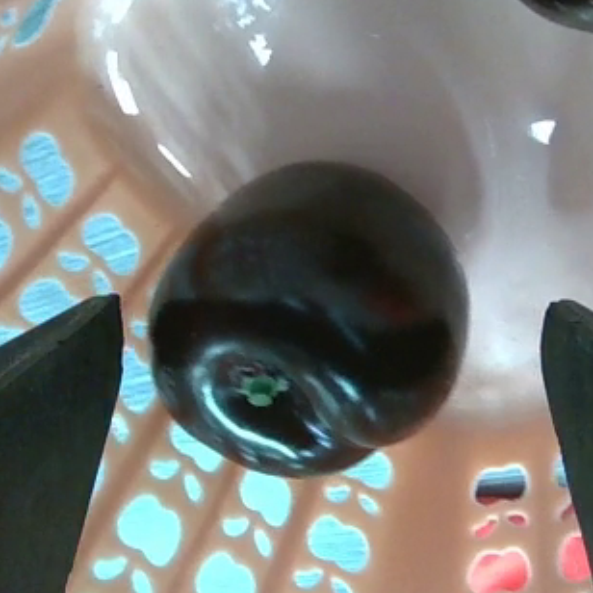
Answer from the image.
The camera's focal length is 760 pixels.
The distance between the camera and the glossy dark fruit at pixel (309, 309) comes out to 5.6 inches.
To fit around the glossy dark fruit at pixel (309, 309), the fingers should spread 2.7 inches.
